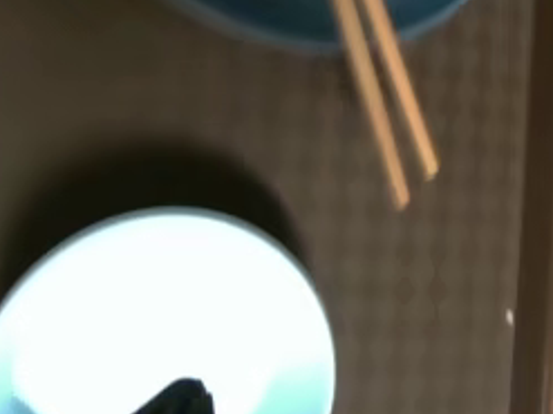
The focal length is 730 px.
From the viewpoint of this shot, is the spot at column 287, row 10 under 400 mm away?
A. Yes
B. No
A
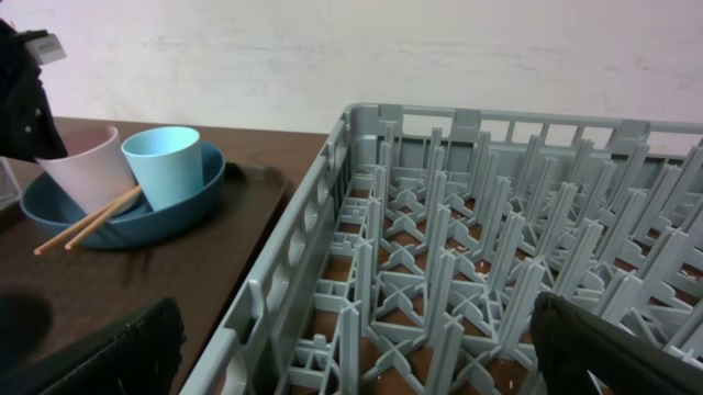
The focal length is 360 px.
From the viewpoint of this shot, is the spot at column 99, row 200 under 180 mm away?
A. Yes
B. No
B
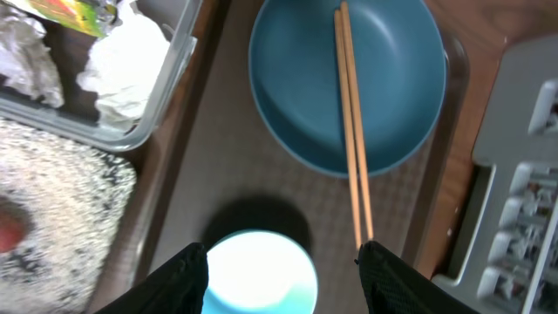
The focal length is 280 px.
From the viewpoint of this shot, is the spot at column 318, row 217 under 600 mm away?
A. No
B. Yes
B
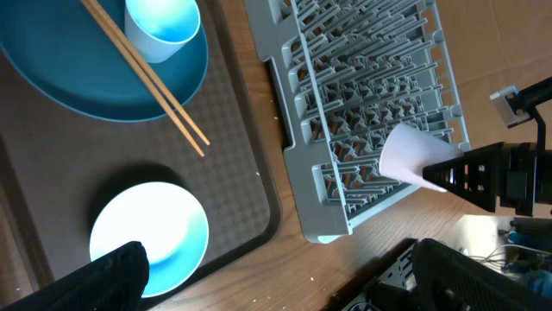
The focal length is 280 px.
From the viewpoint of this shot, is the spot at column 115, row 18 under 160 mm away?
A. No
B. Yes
A
